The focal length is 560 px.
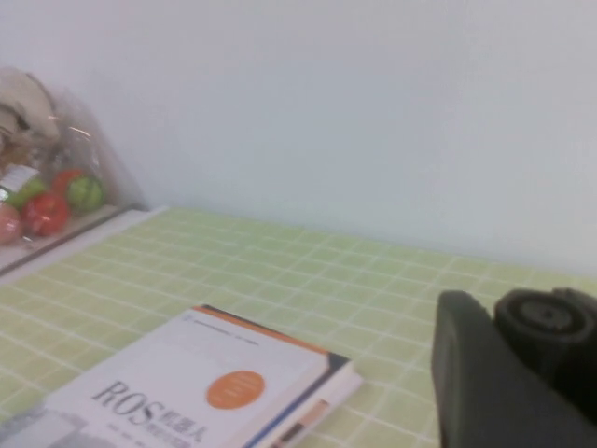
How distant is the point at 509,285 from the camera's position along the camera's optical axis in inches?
26.08

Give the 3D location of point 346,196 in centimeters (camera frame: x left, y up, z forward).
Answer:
(-8.1, 4.9, 81.6)

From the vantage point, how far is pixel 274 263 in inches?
31.00

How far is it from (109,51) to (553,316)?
995 mm

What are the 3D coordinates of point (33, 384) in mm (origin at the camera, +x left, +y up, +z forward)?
(265, -158, 584)

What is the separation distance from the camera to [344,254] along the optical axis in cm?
79.1

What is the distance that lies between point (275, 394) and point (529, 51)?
42.7cm

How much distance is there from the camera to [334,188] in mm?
822

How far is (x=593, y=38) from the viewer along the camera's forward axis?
0.547 meters

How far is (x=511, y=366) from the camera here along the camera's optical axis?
82 millimetres

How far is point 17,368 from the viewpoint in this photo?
0.616 meters

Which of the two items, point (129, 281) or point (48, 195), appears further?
point (48, 195)

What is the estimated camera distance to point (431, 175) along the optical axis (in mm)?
721

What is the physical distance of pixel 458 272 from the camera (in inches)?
27.80

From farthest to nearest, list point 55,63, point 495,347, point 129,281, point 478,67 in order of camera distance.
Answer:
1. point 55,63
2. point 129,281
3. point 478,67
4. point 495,347

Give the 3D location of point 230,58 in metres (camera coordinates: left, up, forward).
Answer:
(0.087, 0.250, 0.823)

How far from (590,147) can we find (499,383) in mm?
602

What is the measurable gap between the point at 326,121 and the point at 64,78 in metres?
0.591

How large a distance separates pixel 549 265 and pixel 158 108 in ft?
2.172

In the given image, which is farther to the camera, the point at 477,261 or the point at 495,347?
the point at 477,261

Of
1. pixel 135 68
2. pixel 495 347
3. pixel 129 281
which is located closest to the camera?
pixel 495 347

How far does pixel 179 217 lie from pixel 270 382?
57.8cm

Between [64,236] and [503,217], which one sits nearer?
[503,217]
